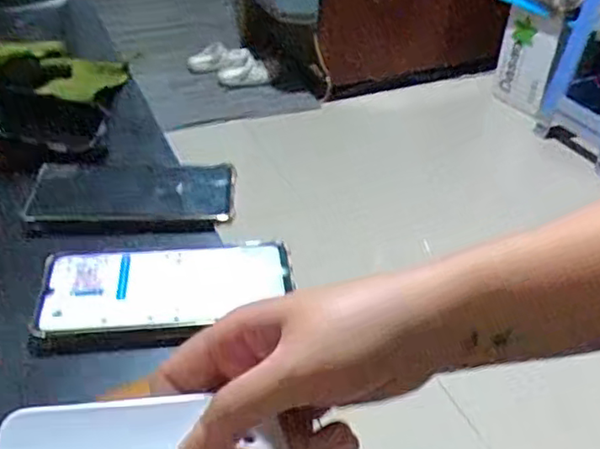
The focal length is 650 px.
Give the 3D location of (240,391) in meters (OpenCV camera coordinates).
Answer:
(-0.023, 0.065, 0.254)

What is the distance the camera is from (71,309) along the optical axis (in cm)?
41.5

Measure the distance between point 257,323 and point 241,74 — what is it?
8.140 ft

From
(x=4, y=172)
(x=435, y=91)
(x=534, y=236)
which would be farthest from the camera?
(x=435, y=91)

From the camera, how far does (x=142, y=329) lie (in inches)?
16.04

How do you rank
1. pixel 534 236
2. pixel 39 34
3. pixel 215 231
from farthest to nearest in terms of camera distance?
1. pixel 39 34
2. pixel 215 231
3. pixel 534 236

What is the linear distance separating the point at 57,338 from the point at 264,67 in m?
2.13

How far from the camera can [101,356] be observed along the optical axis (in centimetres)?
40.5

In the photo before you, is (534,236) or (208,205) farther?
(208,205)

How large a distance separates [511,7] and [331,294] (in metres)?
2.19

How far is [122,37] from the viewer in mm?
1045

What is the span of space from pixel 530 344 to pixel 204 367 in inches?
5.93

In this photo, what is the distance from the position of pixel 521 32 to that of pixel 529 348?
83.77 inches

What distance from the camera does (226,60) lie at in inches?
103.55

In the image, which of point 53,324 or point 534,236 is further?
point 53,324

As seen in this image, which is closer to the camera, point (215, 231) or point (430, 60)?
point (215, 231)

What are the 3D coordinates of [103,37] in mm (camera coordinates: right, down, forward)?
(-313, -298, 1030)

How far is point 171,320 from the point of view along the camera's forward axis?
41.3 centimetres

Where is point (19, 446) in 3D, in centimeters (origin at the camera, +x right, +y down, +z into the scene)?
(-10.8, 8.6, 25.0)

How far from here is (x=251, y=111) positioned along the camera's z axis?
259.6 centimetres

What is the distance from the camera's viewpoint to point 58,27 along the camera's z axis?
95.8cm

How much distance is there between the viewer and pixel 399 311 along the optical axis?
27.2 cm

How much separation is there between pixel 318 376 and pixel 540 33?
2.21m
